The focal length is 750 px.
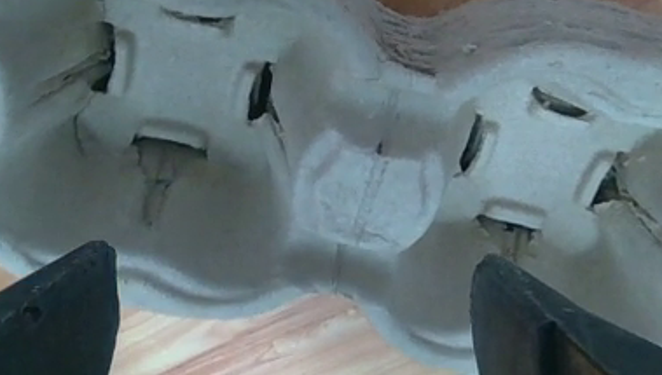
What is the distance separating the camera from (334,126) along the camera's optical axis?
18.2cm

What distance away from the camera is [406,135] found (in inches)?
7.12

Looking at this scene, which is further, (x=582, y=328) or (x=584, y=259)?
(x=584, y=259)

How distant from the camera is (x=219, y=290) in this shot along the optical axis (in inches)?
8.23

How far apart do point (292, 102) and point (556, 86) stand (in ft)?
0.221

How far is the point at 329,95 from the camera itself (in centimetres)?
18.2

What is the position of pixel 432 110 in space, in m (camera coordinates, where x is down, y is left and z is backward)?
(-0.018, -0.024, -0.178)

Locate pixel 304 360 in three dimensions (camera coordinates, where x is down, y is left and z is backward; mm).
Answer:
(76, 11, -331)

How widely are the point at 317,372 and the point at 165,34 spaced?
182 millimetres

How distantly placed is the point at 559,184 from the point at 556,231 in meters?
0.017

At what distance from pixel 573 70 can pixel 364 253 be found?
2.86 inches

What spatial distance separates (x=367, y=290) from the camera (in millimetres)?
208

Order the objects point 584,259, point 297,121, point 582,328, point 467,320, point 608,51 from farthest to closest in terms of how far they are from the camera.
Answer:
point 584,259, point 467,320, point 297,121, point 608,51, point 582,328

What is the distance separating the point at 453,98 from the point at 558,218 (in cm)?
8.3

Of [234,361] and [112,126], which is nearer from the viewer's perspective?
[112,126]

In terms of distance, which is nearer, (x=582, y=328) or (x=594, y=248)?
(x=582, y=328)

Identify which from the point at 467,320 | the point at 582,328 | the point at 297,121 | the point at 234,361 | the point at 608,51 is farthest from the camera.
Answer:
the point at 234,361

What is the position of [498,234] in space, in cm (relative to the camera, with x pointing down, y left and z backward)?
(1.5, -5.3, -24.0)

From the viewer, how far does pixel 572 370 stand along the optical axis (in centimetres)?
8.8

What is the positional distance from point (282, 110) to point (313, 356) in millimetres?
157

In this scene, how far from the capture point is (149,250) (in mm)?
206

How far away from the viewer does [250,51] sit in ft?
0.690

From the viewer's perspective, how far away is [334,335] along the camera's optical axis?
323 mm
